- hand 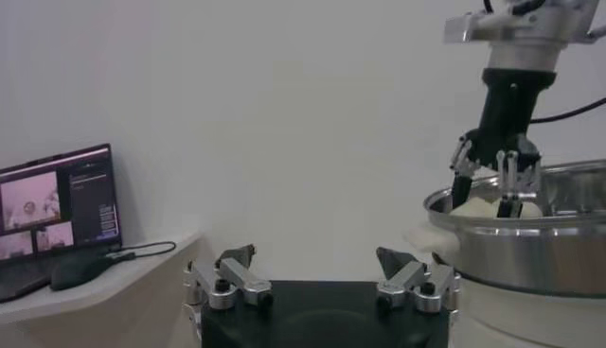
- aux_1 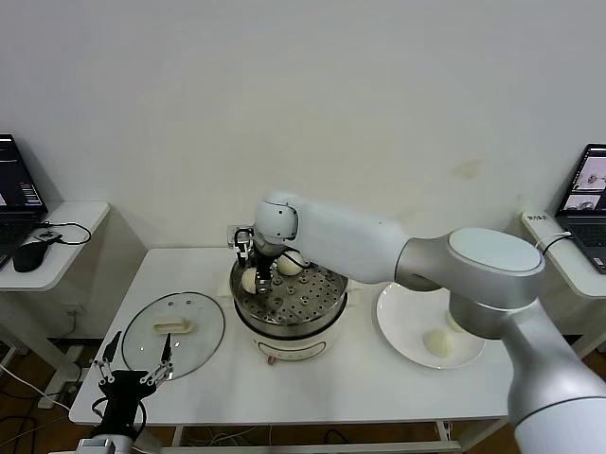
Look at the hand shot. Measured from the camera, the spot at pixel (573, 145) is 25.9 inches away.
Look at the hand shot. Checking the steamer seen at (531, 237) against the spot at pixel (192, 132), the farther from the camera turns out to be the spot at pixel (192, 132).
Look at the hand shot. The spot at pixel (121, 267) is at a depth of 20.7 inches.
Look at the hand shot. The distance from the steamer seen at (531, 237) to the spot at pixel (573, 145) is 21.7 inches.
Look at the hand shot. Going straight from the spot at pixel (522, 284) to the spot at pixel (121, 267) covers 22.5 inches.
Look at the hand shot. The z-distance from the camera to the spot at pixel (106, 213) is 28.3 inches.
